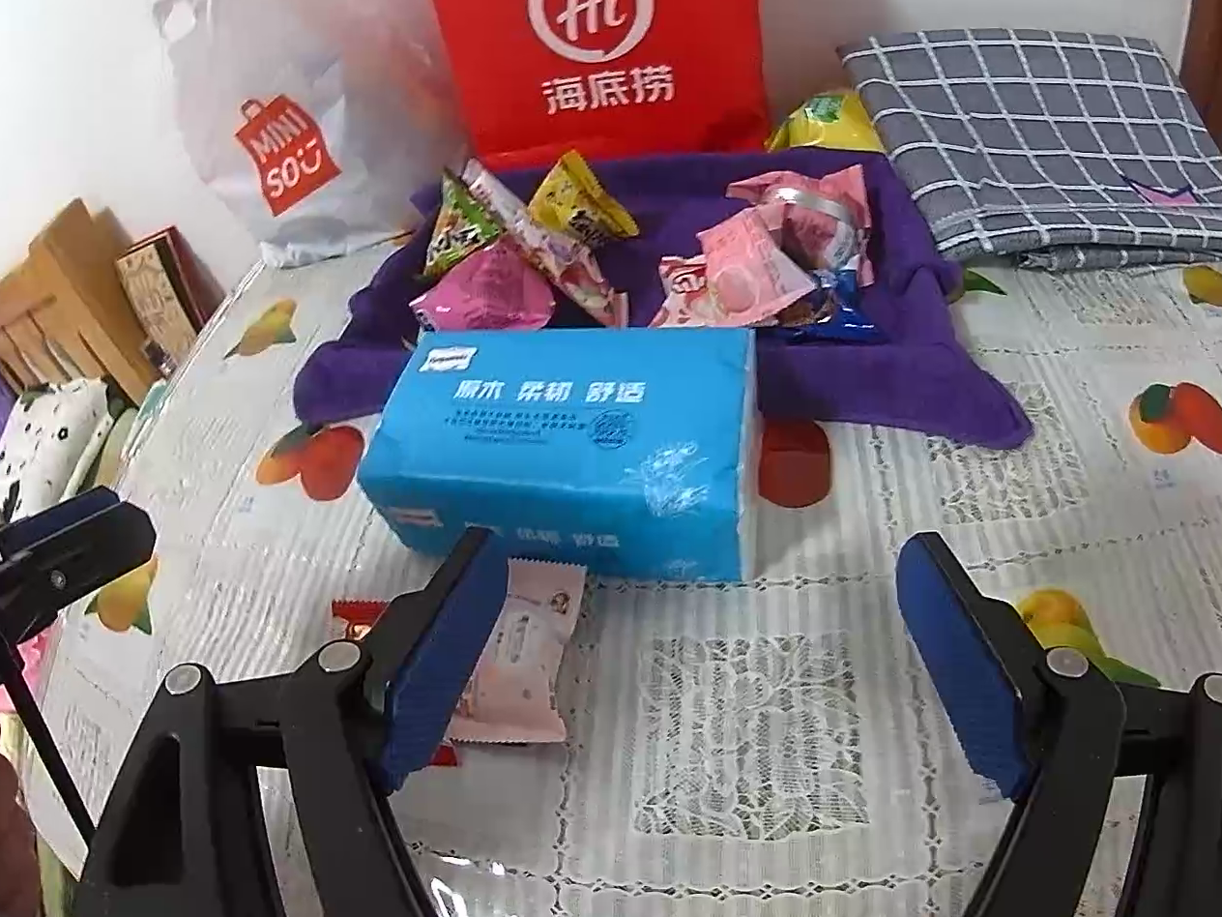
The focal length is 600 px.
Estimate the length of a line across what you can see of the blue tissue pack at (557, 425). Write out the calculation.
Real size ≈ 9.5 cm
Opposite edges: (557, 329), (557, 560)
Size in pixels = 560 − 329 = 231 px
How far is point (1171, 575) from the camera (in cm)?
19.1
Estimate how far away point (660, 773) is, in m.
0.17
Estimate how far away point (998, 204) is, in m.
0.33
